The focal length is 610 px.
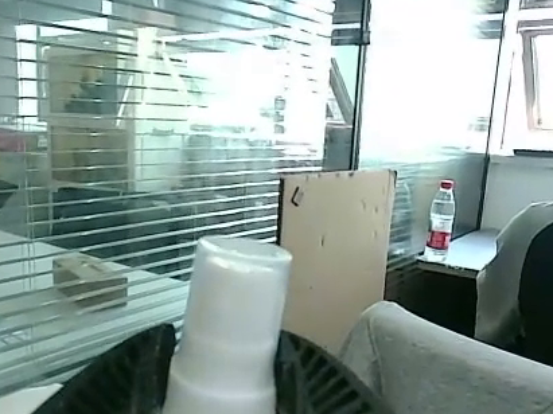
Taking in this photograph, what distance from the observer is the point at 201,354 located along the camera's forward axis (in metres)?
0.121

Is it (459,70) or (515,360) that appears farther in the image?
(459,70)

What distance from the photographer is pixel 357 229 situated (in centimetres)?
133.3

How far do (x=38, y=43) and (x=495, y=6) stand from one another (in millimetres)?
1801

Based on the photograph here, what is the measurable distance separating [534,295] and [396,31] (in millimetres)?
886

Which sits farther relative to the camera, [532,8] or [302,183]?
[532,8]

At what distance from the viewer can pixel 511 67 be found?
2383 mm

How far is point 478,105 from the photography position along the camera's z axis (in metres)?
2.178

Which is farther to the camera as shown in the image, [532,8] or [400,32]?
[532,8]

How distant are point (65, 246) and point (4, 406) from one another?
22.1cm

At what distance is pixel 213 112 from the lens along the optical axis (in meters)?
1.023

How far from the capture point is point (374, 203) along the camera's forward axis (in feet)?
4.565

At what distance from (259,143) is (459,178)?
1.182 m

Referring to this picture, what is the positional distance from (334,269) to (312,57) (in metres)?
0.433

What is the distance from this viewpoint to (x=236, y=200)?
1.102m

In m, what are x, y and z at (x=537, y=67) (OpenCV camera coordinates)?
(0.962, -0.511, 2.355)

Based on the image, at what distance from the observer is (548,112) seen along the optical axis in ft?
7.705

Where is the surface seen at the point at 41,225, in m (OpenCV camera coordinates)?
(-0.306, 0.023, 0.774)

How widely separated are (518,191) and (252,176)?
154.1 centimetres

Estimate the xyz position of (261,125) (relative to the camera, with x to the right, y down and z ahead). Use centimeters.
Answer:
(-2.8, -15.0, 113.3)

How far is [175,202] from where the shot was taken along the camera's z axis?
3.191 ft

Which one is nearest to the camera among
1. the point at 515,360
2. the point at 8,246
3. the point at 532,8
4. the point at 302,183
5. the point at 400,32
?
the point at 515,360

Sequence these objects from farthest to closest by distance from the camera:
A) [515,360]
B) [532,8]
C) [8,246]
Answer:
[532,8], [8,246], [515,360]
